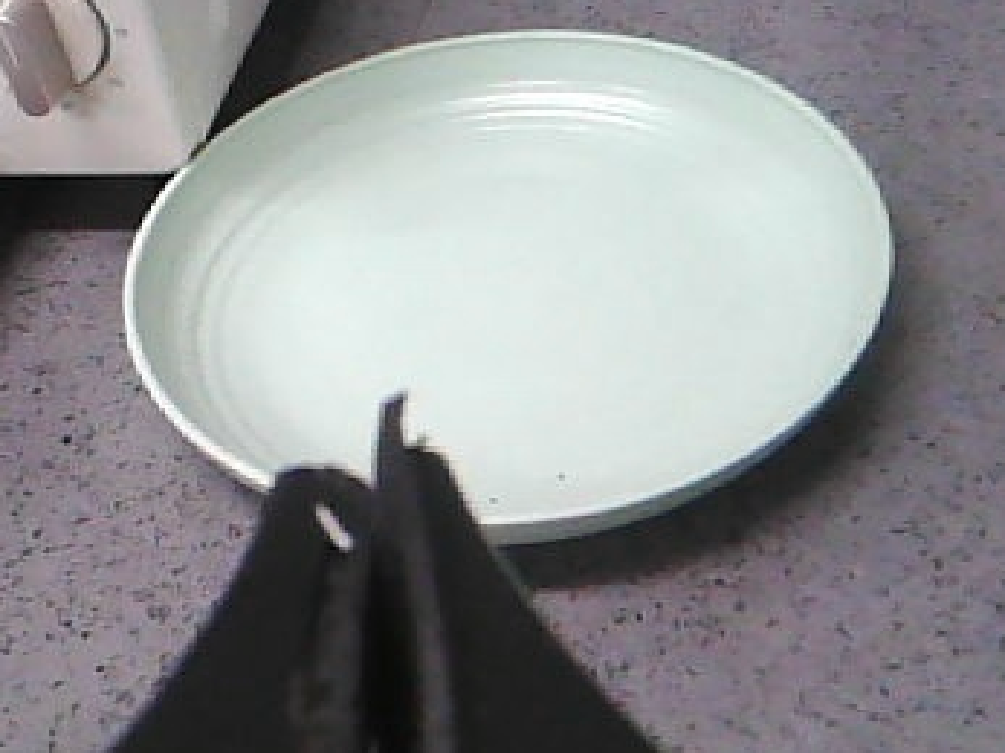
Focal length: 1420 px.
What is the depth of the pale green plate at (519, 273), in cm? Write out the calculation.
Actual size ≈ 19.1 cm
Edges: (160, 196), (860, 356)
Size in pixels = √((860 − 160)² + (356 − 196)²) = 718 px
Depth = focal length × actual size / size in pixels = 1420 × 19.1 / 718 = 37.8 cm
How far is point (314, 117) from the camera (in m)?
0.44
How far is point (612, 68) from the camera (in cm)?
43.4
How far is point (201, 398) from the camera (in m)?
0.36
